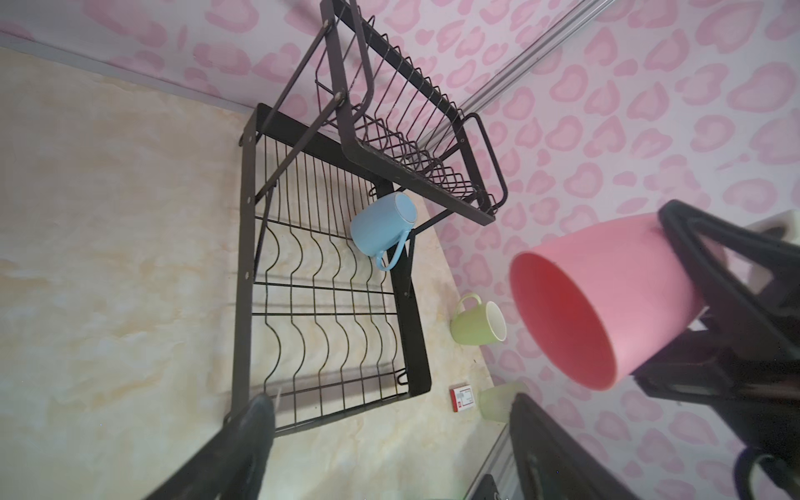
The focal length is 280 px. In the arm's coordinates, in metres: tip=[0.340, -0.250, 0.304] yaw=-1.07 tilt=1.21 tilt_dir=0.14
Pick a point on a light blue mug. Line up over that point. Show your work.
Light blue mug: pixel (381, 230)
Going straight down, the gripper lands at: (182, 438)
Error right in the picture ~ 0.170 m
Error up in the picture ~ 0.279 m
Picture right, in the arm's axes = (cos(yaw), sin(yaw)) = (cos(-1.07), sin(-1.07)) = (0.480, -0.877)
Picture up, in the arm's axes = (-sin(yaw), cos(yaw)) = (0.877, 0.480)
Move = error right * picture right + error up * picture up = 0.170 * (0.480, -0.877) + 0.279 * (0.877, 0.480) = (0.326, -0.015) m
Target = tip + move = (0.340, -0.250) + (0.326, -0.015) = (0.666, -0.265) m
Distance to move = sqrt(0.326**2 + (-0.015)**2) = 0.326 m
Lined up already (within 0.02 m)? 0.326 >= 0.02, so no
